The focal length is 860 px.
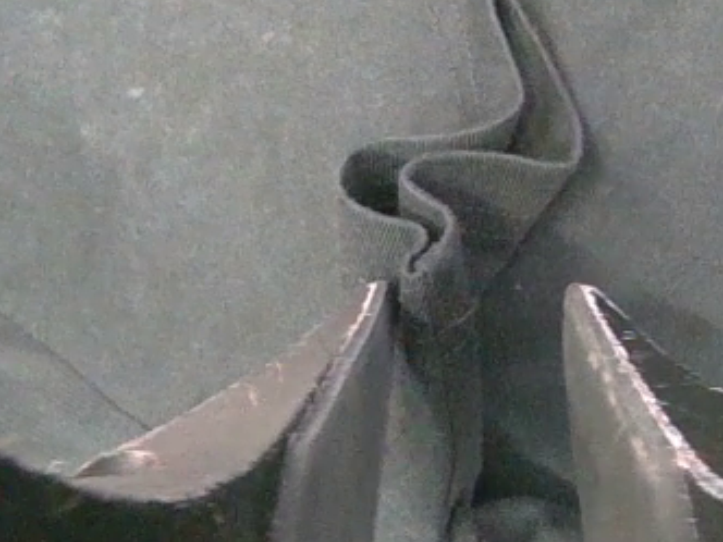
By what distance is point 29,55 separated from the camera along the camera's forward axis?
8.81 inches

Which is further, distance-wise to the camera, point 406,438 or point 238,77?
point 238,77

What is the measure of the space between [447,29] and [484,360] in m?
0.07

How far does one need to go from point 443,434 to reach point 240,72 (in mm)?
92

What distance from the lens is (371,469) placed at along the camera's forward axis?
118 millimetres

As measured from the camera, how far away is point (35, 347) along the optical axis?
0.24 m

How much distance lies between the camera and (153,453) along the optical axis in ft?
0.27

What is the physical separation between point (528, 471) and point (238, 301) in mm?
77

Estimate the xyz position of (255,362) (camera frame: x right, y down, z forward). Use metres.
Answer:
(-0.024, 0.021, 0.206)

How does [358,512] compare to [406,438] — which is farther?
[406,438]

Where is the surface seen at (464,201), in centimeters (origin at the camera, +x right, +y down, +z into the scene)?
(2.0, -1.4, 16.4)

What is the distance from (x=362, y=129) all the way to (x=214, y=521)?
13.9 centimetres

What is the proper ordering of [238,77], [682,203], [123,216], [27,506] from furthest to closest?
1. [123,216]
2. [238,77]
3. [682,203]
4. [27,506]

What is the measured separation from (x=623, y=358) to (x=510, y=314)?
0.07 meters

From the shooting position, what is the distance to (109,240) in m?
0.22

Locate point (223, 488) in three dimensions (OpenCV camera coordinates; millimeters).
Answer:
(-9, 15, 64)

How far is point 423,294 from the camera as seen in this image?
15.6 cm

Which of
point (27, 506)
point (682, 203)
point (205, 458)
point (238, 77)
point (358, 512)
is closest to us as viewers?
point (27, 506)

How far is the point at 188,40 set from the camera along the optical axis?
0.20m

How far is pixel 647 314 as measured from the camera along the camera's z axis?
0.533ft

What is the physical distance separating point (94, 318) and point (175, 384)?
28mm

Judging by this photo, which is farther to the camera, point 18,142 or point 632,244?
point 18,142

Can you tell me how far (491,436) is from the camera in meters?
0.18
